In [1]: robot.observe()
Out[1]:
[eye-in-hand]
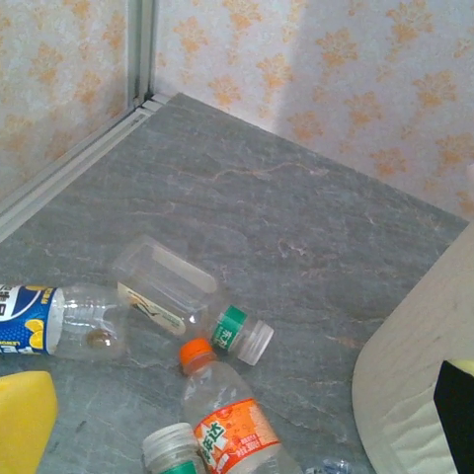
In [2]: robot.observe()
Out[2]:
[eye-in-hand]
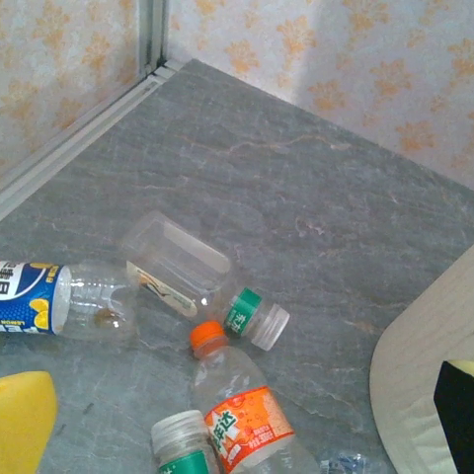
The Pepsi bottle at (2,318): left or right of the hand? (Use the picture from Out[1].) Left, as far as I can tell.
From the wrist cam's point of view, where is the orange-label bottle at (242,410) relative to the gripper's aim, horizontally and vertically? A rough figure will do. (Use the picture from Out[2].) You'd go 0.00 m left and 0.16 m down.
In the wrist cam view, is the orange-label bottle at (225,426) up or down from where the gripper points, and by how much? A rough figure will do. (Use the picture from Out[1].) Jog 0.18 m down.
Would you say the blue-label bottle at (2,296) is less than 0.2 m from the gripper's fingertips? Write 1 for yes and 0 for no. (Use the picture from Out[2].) 0
